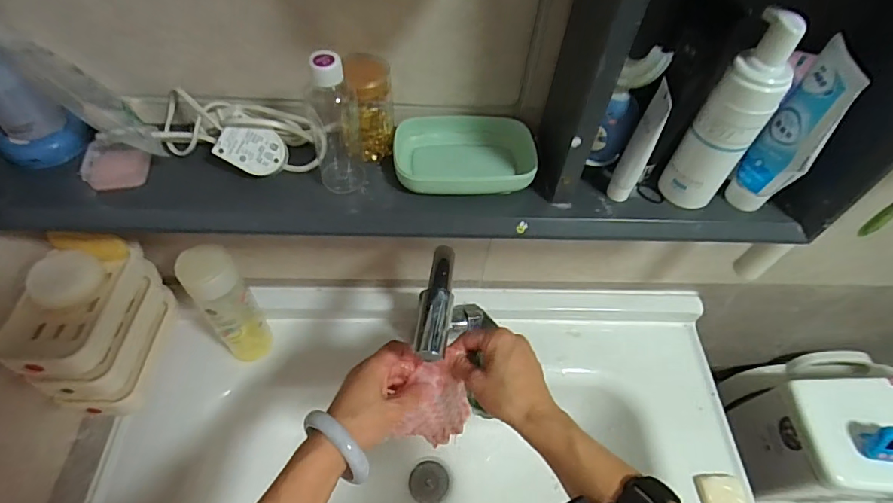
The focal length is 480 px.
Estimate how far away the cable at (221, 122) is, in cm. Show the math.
Edge pixels: (165, 118), (326, 153)
Real span ≈ 14.3 cm
Span in the image = √((326 - 165)² + (153 - 118)²) = 165 px
Depth = focal length × real span / span in the image = 480 × 14.3 / 165 = 41.6 cm
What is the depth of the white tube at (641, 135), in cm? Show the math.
Edge pixels: (668, 85), (611, 200)
Real span ≈ 10.4 cm
Span in the image = √((668 - 611)² + (200 - 85)²) = 128 px
Depth = focal length × real span / span in the image = 480 × 10.4 / 128 = 39.0 cm
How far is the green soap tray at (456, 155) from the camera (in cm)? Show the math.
Edge pixels: (392, 155), (537, 155)
Real span ≈ 13.2 cm
Span in the image = 537 - 392 = 145 px
Depth = focal length × real span / span in the image = 480 × 13.2 / 145 = 43.7 cm
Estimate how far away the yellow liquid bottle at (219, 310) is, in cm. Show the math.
Edge pixels: (189, 248), (262, 357)
Real span ≈ 16.4 cm
Span in the image = √((262 - 189)² + (357 - 248)²) = 131 px
Depth = focal length × real span / span in the image = 480 × 16.4 / 131 = 60.1 cm
